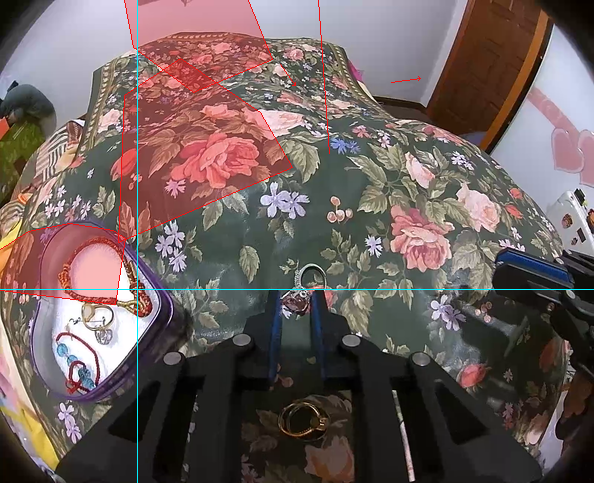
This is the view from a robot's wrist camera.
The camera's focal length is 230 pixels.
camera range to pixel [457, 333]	11.9 cm.
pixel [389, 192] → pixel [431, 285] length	7.7 cm.
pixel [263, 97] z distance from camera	27.0 cm.
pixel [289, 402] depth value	9.2 cm.
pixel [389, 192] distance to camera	16.4 cm.
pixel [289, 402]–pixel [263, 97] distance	33.3 cm.
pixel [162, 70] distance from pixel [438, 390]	64.3 cm.
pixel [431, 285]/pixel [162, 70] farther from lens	Pixel [162, 70].
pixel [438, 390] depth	5.1 cm.
